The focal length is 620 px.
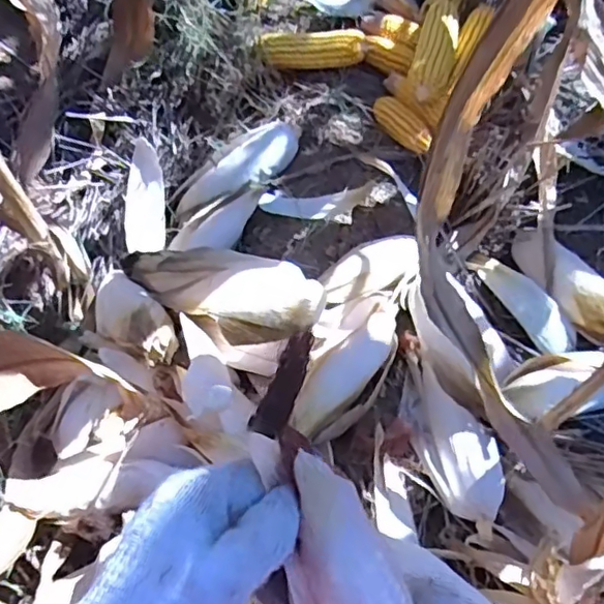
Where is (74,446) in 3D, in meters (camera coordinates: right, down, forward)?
(-0.264, 0.168, 0.716)

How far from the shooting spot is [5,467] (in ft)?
2.213

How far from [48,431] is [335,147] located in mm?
542

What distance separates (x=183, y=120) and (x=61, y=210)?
0.780 feet

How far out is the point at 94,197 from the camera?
0.941 meters

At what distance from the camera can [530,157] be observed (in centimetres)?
80.9

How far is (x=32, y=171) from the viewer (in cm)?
69.2

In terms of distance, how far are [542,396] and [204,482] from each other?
20.90 inches

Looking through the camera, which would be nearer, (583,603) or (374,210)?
(583,603)

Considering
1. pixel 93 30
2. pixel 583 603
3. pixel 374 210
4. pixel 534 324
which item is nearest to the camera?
pixel 583 603

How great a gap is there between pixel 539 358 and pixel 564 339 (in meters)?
0.062

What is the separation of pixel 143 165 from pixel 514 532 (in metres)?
0.651

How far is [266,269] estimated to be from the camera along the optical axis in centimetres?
70.3

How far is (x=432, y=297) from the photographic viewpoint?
1.795 feet

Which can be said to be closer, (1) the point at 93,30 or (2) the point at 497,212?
(2) the point at 497,212

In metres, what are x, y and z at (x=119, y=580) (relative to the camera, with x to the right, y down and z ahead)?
(-0.075, 0.114, 0.253)

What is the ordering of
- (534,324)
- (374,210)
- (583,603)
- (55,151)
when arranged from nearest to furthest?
(583,603), (534,324), (374,210), (55,151)

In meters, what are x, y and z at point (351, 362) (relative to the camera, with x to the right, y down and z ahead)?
(0.055, 0.068, 0.690)

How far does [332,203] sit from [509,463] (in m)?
0.389

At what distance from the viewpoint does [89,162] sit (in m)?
0.960

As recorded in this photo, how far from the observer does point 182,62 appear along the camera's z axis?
1025 mm

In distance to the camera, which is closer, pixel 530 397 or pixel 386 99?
pixel 530 397

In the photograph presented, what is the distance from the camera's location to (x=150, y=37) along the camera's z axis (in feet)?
3.209
